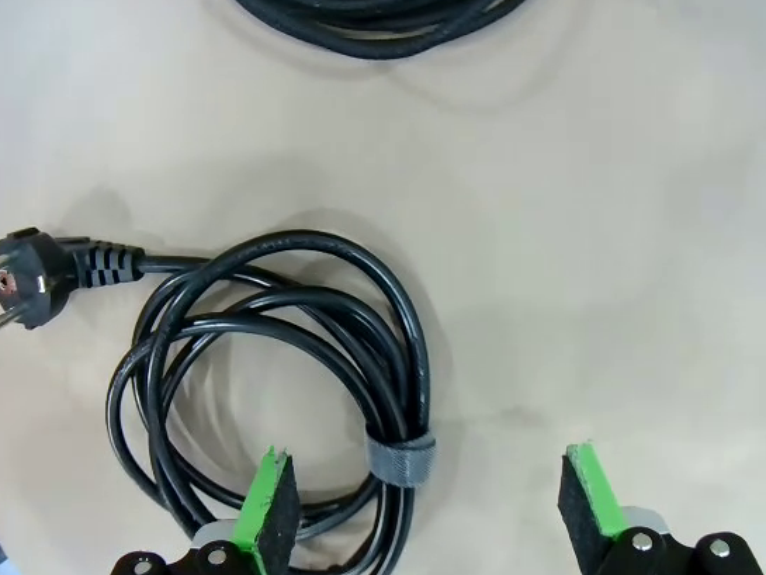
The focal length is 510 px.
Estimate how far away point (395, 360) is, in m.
0.15
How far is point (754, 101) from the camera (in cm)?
13.6
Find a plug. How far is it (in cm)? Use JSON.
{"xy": [31, 273], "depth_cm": 13.4}
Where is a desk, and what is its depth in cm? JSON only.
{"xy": [657, 266], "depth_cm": 15.2}
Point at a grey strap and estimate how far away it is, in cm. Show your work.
Pixel: (405, 461)
Edge pixels: (370, 465), (433, 457)
Size in the image = sqrt((433 - 370)^2 + (465 - 457)^2) = 64 px
Physical size: about 1.9 cm
Depth = focal length * physical size / size in the image = 510 * 1.9 / 64 = 15.1 cm
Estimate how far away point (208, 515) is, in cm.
16.5
